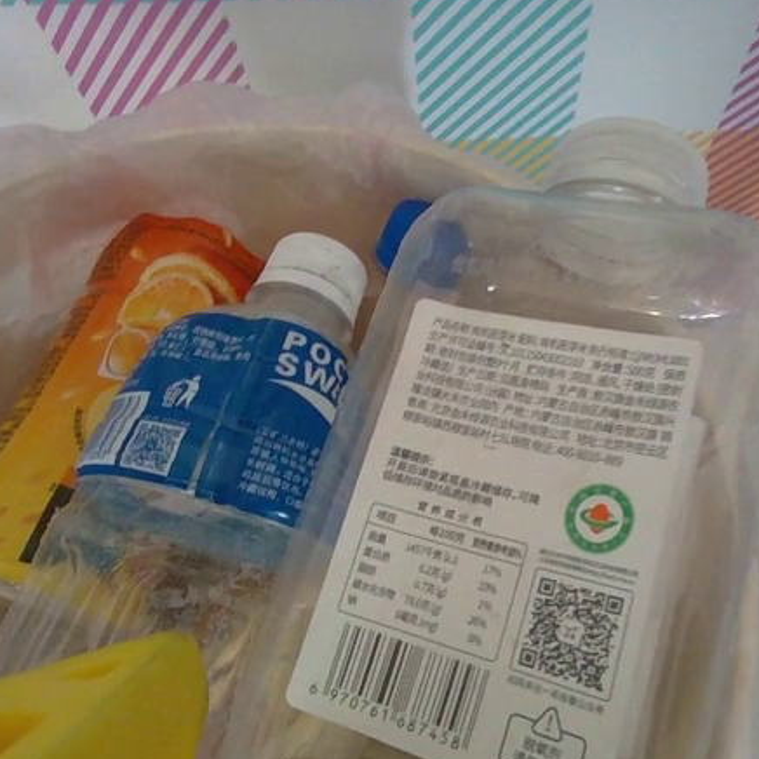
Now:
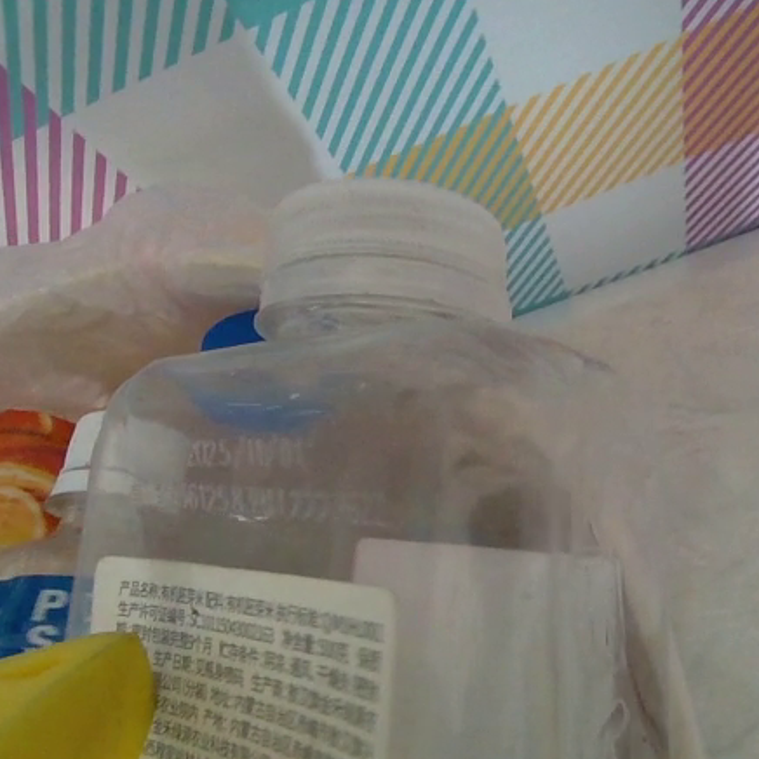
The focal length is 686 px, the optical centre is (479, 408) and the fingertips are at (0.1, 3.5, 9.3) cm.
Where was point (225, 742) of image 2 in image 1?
[524, 424]
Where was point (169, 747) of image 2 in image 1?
[466, 426]
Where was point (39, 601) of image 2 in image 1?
[288, 337]
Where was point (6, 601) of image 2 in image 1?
[260, 332]
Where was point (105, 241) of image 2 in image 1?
[340, 108]
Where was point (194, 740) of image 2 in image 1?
[492, 422]
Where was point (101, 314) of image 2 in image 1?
[306, 162]
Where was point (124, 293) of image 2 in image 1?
[343, 152]
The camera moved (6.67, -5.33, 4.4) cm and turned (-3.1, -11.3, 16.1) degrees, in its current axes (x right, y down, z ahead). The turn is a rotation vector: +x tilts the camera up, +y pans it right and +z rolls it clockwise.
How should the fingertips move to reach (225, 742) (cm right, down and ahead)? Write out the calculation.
In image 1: (524, 424)
Lens distortion: small
Corrected for the turn = (524, 424) rotated by (3.1, 11.3, -16.1) degrees = (659, 354)
Shift in x = 659 − 225 = 434 px
Pixels from centre = 659 − 479 = 180 px
Depth = (focal length × move right − pixels from centre × move ahead) / shift = (686 × 6.67 − 180 × 4.4) / 434 = (4575.62 − 792) / 434 = 3783.62 / 434 = 8.7 cm
Right of the camera = (x − centre x) × depth / focal length = (225 − 479) × 8.7 / 686 = -3.2 cm
Down from the camera = (y − centre y) × depth / focal length = (742 − 408) × 8.7 / 686 = 4.2 cm
From the fingertips = (right, down, depth) − fingertips = (-3.2, 4.2, 8.7) − (0.1, 3.5, 9.3) = (-3.3, 0.7, -0.6) cm
If I closed now, would that point be between the fingertips? maybe
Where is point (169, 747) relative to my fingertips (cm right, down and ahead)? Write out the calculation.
In image 1: (466, 426)
Lens distortion: small
Corrected for the turn = (466, 426) rotated by (3.1, 11.3, -16.1) degrees = (601, 373)
Shift in x = 601 − 169 = 432 px
Pixels from centre = 601 − 479 = 122 px
Depth = (focal length × move right − pixels from centre × move ahead) / shift = (686 × 6.67 − 122 × 4.4) / 432 = (4575.62 − 536.8) / 432 = 4038.82 / 432 = 9.3 cm
Right of the camera = (x − centre x) × depth / focal length = (169 − 479) × 9.3 / 686 = -4.2 cm
Down from the camera = (y − centre y) × depth / focal length = (747 − 408) × 9.3 / 686 = 4.6 cm
From the fingertips = (right, down, depth) − fingertips = (-4.2, 4.6, 9.3) − (0.1, 3.5, 9.3) = (-4.3, 1.1, 0.0) cm
If I closed now, would that point be between the fingertips? maybe
